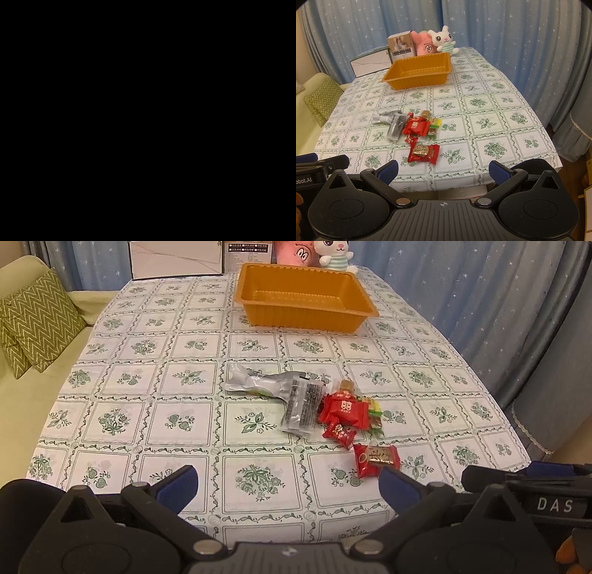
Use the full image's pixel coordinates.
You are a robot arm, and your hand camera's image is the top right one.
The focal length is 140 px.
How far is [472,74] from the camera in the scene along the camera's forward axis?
54.3 centimetres

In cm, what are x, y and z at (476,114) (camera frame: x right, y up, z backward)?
(9.1, 3.8, -38.4)

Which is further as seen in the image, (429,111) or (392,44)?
(392,44)

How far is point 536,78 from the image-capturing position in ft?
3.115

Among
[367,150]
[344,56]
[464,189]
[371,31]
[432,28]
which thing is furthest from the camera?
[344,56]

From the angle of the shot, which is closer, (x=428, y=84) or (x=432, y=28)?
(x=428, y=84)

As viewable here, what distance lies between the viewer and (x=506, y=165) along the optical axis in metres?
0.269

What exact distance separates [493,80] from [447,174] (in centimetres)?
40.6

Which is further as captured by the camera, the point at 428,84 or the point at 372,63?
the point at 372,63

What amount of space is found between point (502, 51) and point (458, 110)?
0.782 m

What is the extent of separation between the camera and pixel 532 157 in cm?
27.0

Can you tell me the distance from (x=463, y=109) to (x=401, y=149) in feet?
0.685

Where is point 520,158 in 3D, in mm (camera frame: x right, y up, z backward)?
(172, -69, -273)

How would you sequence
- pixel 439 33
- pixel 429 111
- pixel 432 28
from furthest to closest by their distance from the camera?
pixel 432 28 → pixel 439 33 → pixel 429 111

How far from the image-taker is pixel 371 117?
0.434m

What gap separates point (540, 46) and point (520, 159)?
0.993 m

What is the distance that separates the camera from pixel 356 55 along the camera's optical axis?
100.2 centimetres

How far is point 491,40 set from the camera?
0.803 meters

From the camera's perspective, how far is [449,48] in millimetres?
671

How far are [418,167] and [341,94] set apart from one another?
53.74 inches

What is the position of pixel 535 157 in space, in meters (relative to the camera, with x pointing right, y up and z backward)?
(0.215, -0.068, -0.267)

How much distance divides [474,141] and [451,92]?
21.6 centimetres

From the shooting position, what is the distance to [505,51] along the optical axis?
834 millimetres
